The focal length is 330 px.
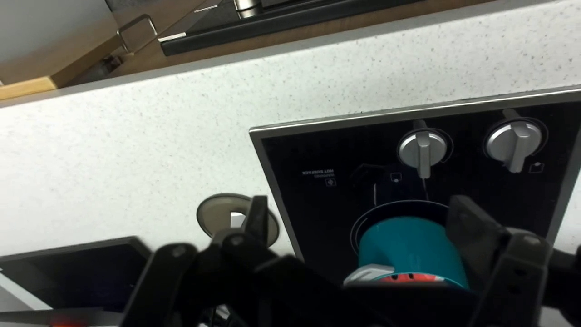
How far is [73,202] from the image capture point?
47.8 centimetres

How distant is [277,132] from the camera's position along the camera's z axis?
333mm

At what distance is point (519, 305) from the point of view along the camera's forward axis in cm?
7.7

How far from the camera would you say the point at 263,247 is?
4.40 inches

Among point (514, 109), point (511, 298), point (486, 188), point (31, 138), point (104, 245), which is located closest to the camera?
point (511, 298)

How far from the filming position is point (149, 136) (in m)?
0.372

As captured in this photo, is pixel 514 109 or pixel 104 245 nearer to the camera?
pixel 514 109

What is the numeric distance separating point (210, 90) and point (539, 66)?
277 millimetres

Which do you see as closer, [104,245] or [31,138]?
[31,138]

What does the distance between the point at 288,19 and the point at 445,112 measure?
217mm

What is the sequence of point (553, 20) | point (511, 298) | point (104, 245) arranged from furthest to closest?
point (104, 245)
point (553, 20)
point (511, 298)

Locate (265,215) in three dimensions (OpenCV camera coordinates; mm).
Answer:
(-11, 22, 143)

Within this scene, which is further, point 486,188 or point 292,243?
point 292,243

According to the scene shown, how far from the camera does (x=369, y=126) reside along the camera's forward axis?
31.2cm

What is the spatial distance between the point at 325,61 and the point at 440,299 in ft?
0.758

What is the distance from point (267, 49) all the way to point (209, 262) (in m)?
0.234

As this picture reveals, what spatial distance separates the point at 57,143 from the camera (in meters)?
0.404

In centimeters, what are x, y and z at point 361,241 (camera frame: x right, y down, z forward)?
(8.3, 9.2, 39.9)

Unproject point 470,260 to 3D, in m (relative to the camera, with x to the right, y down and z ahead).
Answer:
(0.073, 0.039, 0.137)

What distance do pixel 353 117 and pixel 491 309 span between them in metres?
0.248

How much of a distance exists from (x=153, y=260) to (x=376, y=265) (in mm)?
262

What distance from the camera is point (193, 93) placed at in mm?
327

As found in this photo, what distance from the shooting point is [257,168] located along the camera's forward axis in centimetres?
37.7
